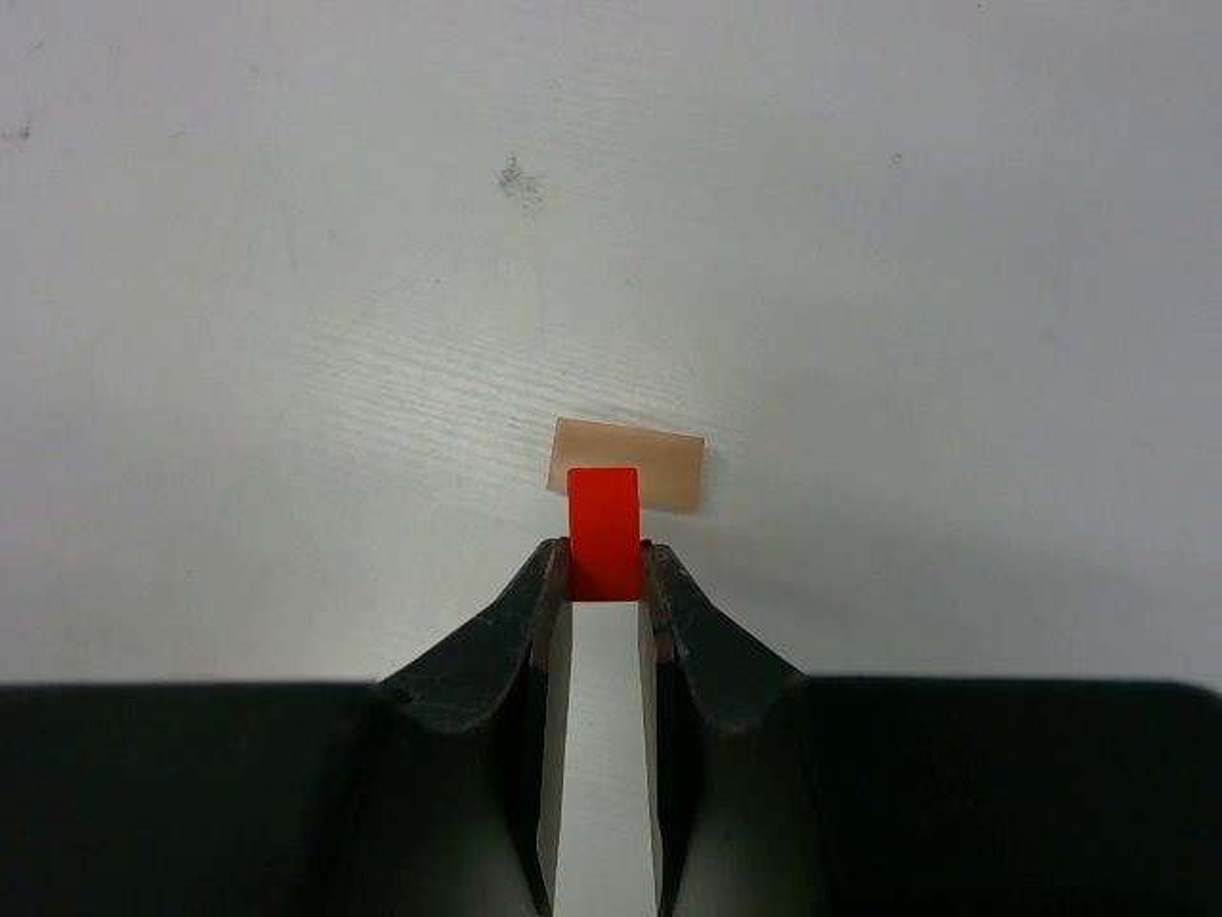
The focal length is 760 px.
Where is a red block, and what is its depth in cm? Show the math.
Pixel: (604, 530)
Edge pixels: (603, 468), (606, 600)
Size in the image = √((606 − 603)² + (600 − 468)²) = 132 px
True size ≈ 2.4 cm
Distance from the camera = focal length × true size ÷ size in the image = 760 × 2.4 ÷ 132 = 13.8 cm
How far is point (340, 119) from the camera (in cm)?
28.3
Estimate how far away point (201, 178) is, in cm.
28.3
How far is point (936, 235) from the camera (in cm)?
27.3
